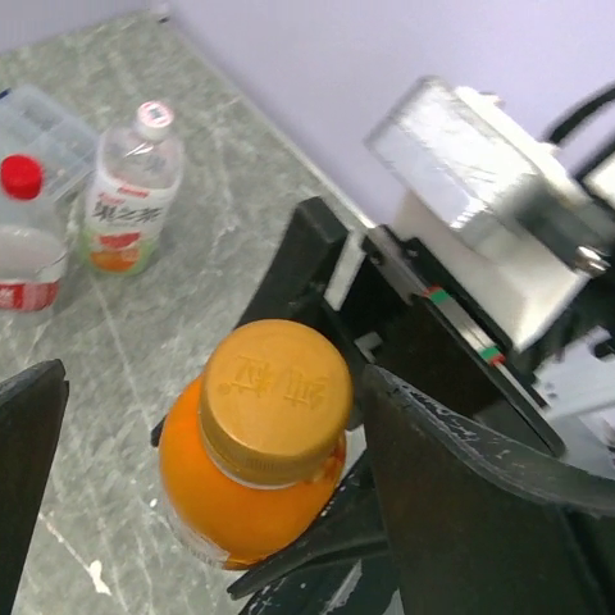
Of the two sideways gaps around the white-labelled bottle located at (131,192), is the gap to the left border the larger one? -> no
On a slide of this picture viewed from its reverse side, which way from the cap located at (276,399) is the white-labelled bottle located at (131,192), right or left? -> right
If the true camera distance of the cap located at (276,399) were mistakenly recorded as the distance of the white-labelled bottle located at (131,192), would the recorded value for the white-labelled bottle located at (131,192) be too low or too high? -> too low
